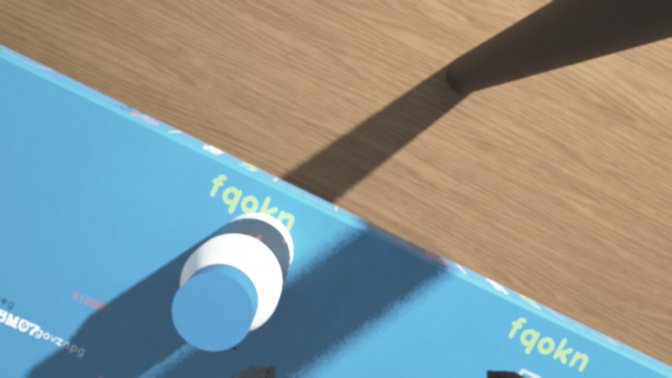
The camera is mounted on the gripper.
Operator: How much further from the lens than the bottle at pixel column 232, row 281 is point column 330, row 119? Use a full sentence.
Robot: Relative to the bottle at pixel column 232, row 281, point column 330, row 119 is further back by 100.4 cm.
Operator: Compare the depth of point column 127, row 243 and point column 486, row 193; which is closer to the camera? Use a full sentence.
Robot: Of point column 127, row 243 and point column 486, row 193, the one in front from the camera's view is point column 127, row 243.
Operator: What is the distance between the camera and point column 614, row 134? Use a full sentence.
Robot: Along the camera's viewing axis, point column 614, row 134 is 118.3 cm out.
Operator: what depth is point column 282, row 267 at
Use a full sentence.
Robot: The camera is separated from point column 282, row 267 by 22.3 cm.
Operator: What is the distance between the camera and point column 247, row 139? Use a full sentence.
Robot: From where the picture was taken, point column 247, row 139 is about 118.7 cm away.
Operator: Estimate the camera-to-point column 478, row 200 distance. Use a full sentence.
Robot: The estimated depth of point column 478, row 200 from the camera is 120.3 cm.
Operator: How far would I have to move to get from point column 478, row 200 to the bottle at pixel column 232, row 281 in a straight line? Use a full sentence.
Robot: Point column 478, row 200 and the bottle at pixel column 232, row 281 are 109.8 cm apart.
